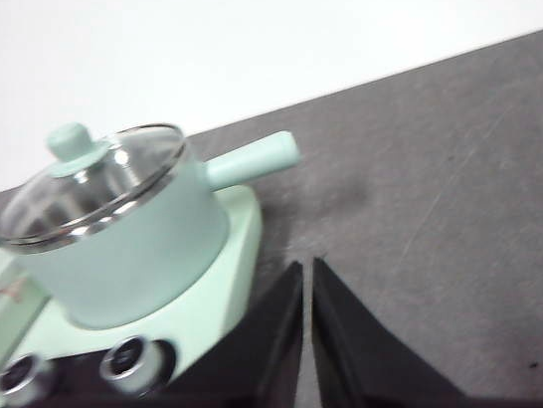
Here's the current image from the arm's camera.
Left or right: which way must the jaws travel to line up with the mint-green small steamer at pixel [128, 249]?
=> left
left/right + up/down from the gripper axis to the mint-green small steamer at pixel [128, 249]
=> left by 12.5 cm; down by 9.6 cm
